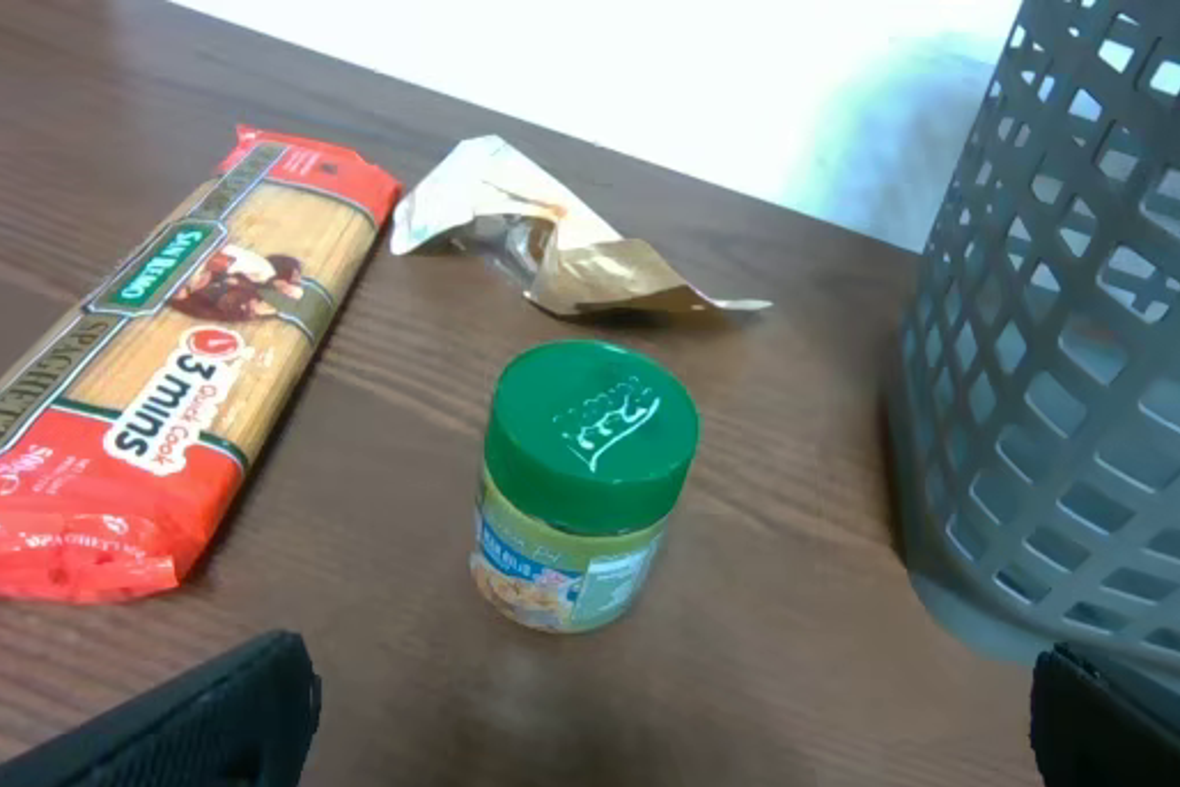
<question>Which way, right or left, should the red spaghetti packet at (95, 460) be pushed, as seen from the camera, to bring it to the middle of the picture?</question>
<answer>Right</answer>
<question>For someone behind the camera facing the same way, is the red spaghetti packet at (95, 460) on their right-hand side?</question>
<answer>No</answer>
